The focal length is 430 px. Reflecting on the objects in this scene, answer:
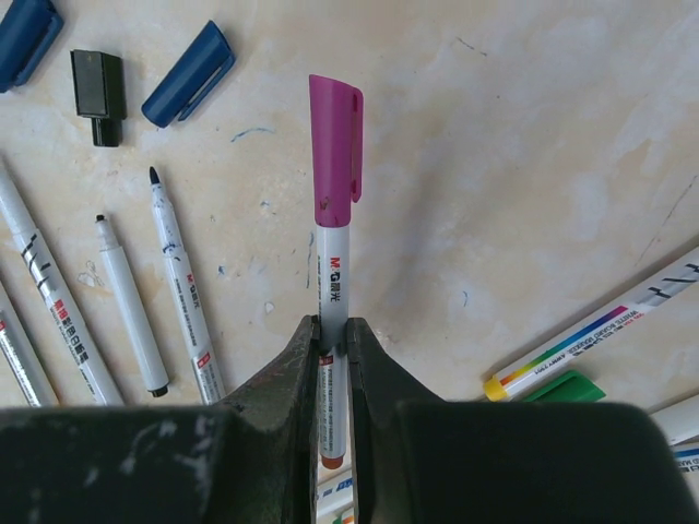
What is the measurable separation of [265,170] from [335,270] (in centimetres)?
6.1

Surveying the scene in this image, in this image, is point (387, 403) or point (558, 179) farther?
point (558, 179)

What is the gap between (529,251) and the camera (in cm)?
16.9

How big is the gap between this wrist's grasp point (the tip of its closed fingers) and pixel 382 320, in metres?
0.039

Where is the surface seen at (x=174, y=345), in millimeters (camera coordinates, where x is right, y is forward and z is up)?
(-81, 196, -37)

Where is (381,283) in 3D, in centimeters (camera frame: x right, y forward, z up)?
(1.3, 17.9, -0.7)

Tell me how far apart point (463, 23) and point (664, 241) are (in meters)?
0.112

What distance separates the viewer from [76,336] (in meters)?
0.191

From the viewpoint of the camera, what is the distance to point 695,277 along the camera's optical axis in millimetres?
156

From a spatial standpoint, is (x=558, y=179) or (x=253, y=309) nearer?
(x=558, y=179)

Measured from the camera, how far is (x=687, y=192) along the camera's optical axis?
0.157 meters

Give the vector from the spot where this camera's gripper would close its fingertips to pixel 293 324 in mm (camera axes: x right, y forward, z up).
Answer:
(-21, 39, -6)

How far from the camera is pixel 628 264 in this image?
0.167 meters

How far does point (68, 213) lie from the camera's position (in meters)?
0.183

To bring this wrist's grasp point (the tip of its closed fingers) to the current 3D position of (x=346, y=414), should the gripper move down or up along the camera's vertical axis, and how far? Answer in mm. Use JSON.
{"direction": "down", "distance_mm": 34}

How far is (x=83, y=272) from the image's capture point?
19.0 centimetres

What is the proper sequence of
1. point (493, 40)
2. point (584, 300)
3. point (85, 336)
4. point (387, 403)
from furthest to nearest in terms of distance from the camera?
point (85, 336)
point (584, 300)
point (493, 40)
point (387, 403)

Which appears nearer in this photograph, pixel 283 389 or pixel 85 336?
pixel 283 389

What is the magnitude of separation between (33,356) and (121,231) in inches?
3.14

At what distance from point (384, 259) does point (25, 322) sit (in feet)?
0.566

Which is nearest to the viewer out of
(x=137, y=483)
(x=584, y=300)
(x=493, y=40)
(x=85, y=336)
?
(x=137, y=483)

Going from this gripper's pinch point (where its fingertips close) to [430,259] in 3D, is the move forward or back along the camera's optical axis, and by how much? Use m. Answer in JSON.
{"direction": "forward", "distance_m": 0.025}

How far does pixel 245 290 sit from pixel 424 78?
0.111 m

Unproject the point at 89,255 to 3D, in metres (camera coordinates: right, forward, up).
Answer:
(-0.115, 0.188, 0.004)

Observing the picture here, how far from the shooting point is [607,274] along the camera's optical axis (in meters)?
0.169

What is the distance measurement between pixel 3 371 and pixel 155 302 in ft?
0.310

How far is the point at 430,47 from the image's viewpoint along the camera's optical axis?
151 mm
